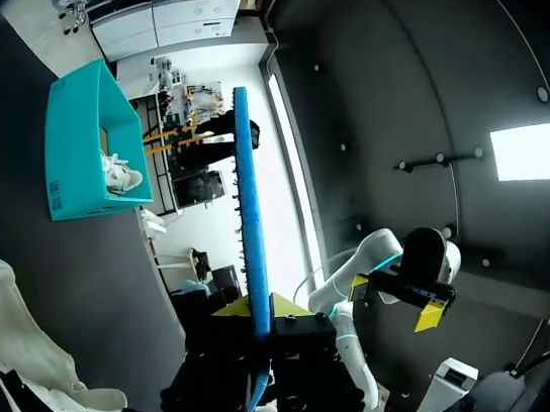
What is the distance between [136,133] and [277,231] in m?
2.999

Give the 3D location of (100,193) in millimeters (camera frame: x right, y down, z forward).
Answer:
(-274, -22, 254)

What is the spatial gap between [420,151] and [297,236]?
7.781ft

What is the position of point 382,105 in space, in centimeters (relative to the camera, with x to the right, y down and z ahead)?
(135.5, -125.8, 221.4)

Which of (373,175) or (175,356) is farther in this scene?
(373,175)

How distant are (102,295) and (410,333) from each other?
3683 mm

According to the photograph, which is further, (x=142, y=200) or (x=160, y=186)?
(x=160, y=186)

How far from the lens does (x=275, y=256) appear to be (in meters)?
3.426

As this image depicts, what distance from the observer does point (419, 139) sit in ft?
6.199

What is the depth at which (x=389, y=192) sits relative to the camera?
2543 mm

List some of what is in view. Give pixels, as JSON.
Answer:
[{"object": "shoe", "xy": [14, 339]}, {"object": "insole", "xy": [249, 208]}]

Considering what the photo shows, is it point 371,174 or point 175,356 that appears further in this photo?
point 371,174

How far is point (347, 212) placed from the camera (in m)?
3.401

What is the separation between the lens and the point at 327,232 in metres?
3.290

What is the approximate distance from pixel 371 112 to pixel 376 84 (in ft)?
1.333

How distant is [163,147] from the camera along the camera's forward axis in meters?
2.054

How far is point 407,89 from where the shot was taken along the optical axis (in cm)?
177.2

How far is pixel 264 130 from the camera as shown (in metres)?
3.378
